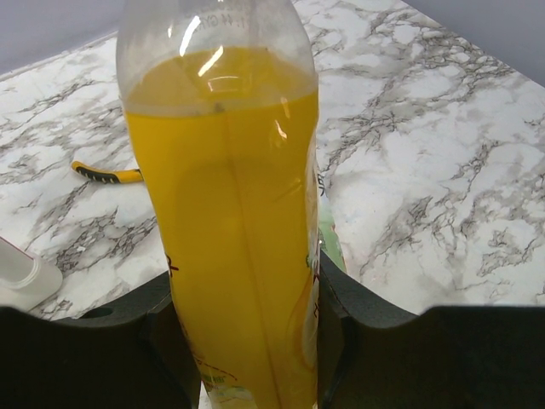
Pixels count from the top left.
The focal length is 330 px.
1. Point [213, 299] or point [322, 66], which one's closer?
point [213, 299]
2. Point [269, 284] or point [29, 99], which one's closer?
point [269, 284]
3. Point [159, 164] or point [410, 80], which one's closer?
point [159, 164]
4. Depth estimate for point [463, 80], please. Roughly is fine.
about 0.50 metres
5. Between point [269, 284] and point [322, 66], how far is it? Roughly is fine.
about 0.49 metres
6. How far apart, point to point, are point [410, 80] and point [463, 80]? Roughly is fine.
about 0.08 metres
